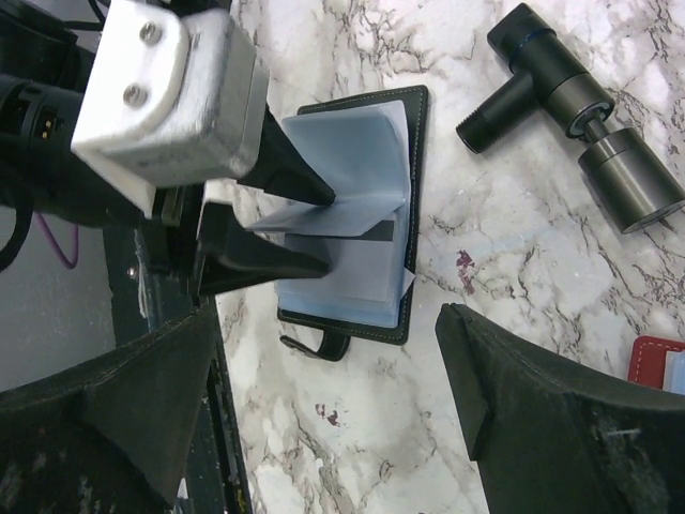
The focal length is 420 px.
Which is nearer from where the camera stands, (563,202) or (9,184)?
(9,184)

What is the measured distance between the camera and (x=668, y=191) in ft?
0.555

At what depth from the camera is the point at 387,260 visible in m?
0.253

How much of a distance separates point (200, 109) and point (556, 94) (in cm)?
16.4

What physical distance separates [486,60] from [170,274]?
213mm

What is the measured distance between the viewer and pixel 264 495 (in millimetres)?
307

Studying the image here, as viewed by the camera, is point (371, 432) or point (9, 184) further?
point (371, 432)

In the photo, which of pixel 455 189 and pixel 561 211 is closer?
pixel 561 211

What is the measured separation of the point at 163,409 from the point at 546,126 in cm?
21.9

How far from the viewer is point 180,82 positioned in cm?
10.5

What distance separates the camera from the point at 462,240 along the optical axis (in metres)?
0.240

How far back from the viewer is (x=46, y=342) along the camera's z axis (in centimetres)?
51.5

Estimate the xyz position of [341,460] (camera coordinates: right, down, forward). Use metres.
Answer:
(-0.003, 0.132, 0.273)

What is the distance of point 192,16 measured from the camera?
10.7 centimetres

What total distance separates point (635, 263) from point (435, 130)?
0.129m

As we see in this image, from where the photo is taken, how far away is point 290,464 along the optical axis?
0.296 m

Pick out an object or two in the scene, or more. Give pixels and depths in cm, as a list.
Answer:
- raised leaf (343, 214): 26.0 cm
- black T-shaped metal cylinder (567, 96): 18.8 cm

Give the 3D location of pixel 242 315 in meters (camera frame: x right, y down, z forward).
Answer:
(-0.082, 0.044, 0.333)
